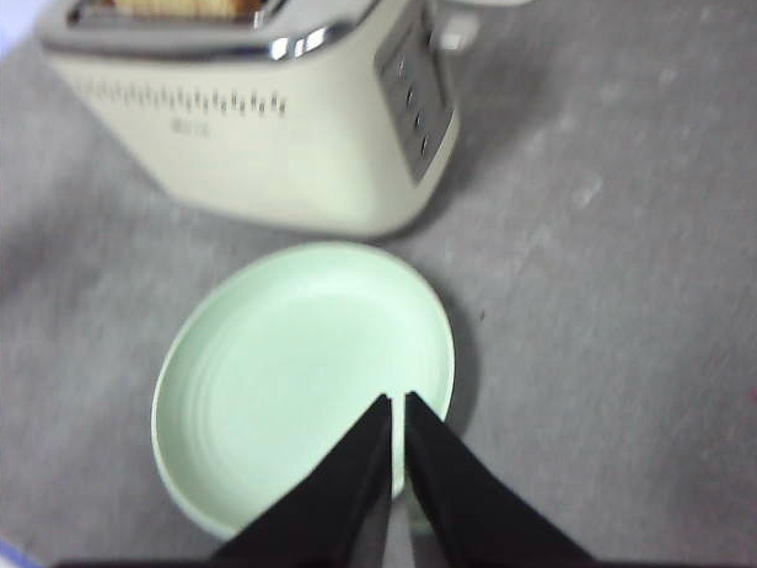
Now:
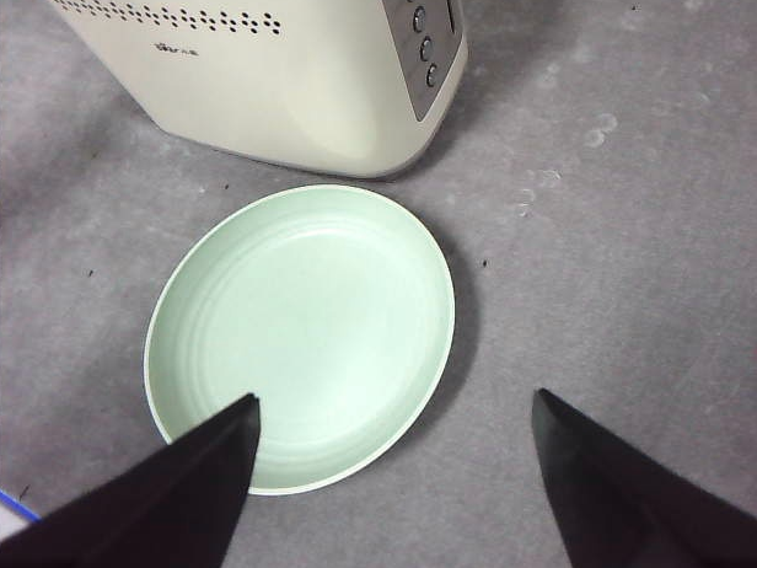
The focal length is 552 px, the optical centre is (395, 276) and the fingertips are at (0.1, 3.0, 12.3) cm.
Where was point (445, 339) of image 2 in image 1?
[445, 389]
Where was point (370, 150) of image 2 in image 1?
[370, 212]
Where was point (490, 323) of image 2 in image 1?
[490, 373]
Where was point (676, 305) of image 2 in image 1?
[669, 353]
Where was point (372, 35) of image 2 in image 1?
[370, 112]
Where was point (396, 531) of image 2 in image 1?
out of view
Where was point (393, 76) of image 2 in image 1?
[390, 147]
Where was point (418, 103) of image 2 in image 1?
[413, 170]
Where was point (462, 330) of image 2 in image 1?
[462, 381]
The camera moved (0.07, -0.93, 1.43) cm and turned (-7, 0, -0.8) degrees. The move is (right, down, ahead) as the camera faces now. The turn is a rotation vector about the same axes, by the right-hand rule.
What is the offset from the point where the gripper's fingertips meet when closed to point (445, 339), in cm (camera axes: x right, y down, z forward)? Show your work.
Same point in image 1: (445, 389)
Lens distortion: small
Without the rotation = (445, 389) rotated by (7, 0, 0.8) degrees = (443, 321)
Shift in y = 321 − 339 = -18 px
Pixels from centre = 321 − 276 = 45 px
Depth = (focal length × move down − pixels from centre × move ahead) ÷ shift = (552 × (-0.93) − 45 × 1.43) ÷ (-18) = (-513.36 − 64.35) ÷ (-18) = -577.71 ÷ (-18) = 32.1 cm
Right of the camera = (x − centre x) × depth ÷ focal length = (445 − 395) × 32.1 ÷ 552 = 2.9 cm
Down from the camera = (y − centre y) × depth ÷ focal length = (339 − 276) × 32.1 ÷ 552 = 3.7 cm
From the fingertips = (right, down, depth) − fingertips = (2.9, 3.7, 32.1) − (0.1, 3.0, 12.3) = (2.8, 0.7, 19.8) cm
Would closing now pinch that exact spot? no
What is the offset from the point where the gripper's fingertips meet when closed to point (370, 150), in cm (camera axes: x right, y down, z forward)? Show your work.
Same point in image 1: (370, 212)
Lens distortion: small
Without the rotation = (370, 212) rotated by (7, 0, 0.8) degrees = (371, 142)
Shift in y = 142 − 150 = -8 px, too small to triangulate
Depth by eye ≈ 36.1 cm
Right of the camera = (x − centre x) × depth ÷ focal length = (370 − 395) × 36.1 ÷ 552 = -1.6 cm
Down from the camera = (y − centre y) × depth ÷ focal length = (150 − 276) × 36.1 ÷ 552 = -8.2 cm
From the fingertips = (right, down, depth) − fingertips = (-1.6, -8.2, 36.1) − (0.1, 3.0, 12.3) = (-1.7, -11.2, 23.8) cm
Would closing now pinch that exact spot? no
